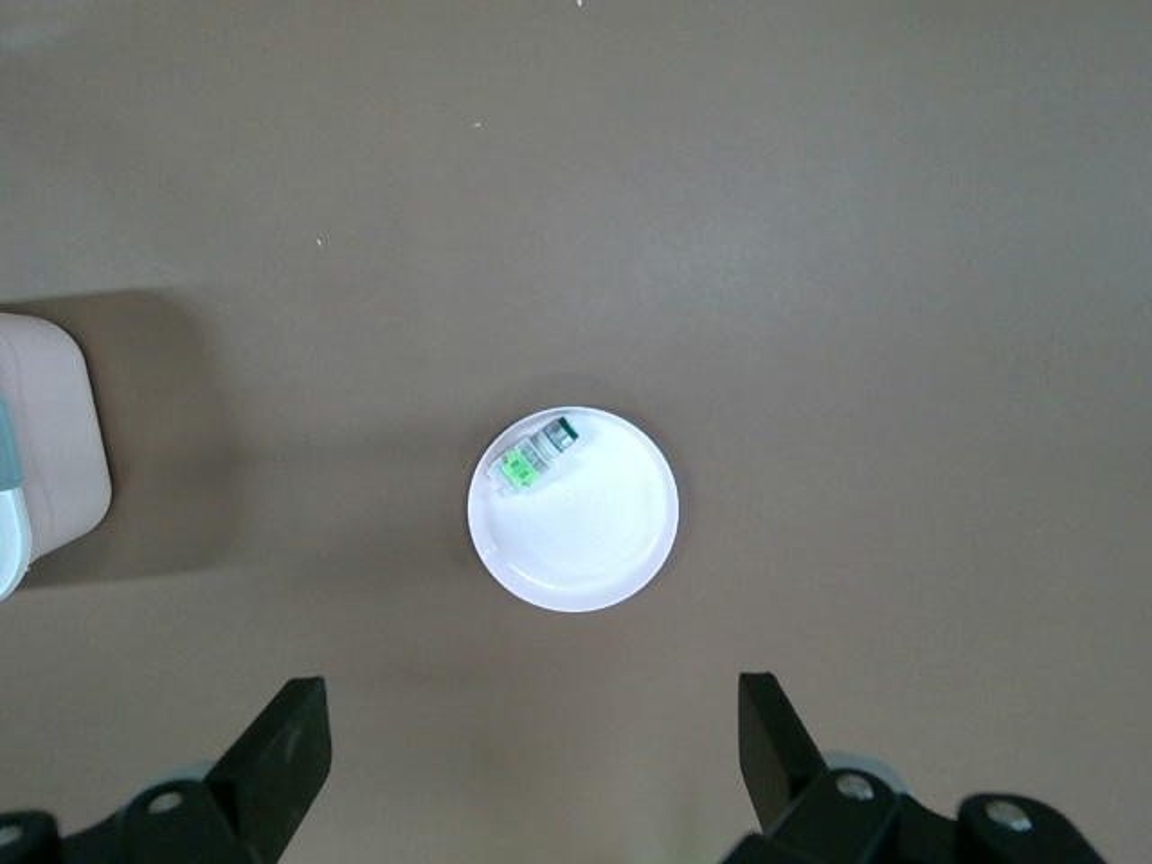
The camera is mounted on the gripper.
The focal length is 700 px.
**Question:** I'd like to know the width of the white plate.
**Answer:** 7.3 inches.

**Question:** How far does the camera sit from the small green-and-silver component?
**Answer:** 23.4 inches.

